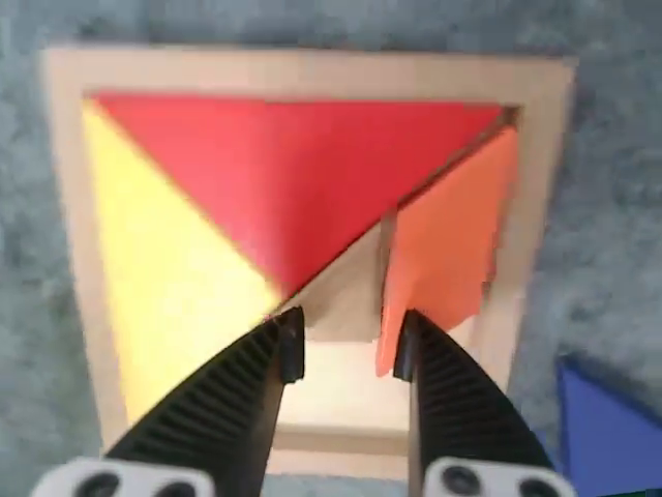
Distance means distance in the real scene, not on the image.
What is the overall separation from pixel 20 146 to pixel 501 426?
14.1 centimetres

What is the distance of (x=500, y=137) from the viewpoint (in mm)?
111

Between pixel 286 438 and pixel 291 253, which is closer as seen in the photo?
pixel 291 253

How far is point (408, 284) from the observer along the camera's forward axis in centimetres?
12.8

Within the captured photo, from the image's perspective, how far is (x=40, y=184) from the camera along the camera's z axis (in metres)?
0.137

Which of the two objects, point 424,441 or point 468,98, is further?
point 468,98

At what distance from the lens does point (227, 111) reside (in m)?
0.116

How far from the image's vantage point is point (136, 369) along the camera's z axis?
14.6 cm

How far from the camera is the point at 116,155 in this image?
0.122 m

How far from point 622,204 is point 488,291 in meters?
0.040

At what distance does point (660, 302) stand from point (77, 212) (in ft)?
0.531

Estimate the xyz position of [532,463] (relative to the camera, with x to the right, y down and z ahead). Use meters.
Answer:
(0.034, 0.036, 0.078)

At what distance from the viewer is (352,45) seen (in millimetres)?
114

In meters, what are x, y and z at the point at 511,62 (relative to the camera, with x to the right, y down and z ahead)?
(0.042, -0.041, 0.106)

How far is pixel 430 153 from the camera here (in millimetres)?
115

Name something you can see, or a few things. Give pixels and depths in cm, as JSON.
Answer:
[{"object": "large red triangle", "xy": [301, 167], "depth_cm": 11.9}, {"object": "large yellow triangle", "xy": [167, 281], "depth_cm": 13.3}, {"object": "square wooden tray", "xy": [311, 67], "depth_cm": 11.0}]

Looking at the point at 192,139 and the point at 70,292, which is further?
the point at 70,292

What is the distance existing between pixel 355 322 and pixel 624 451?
0.091 metres
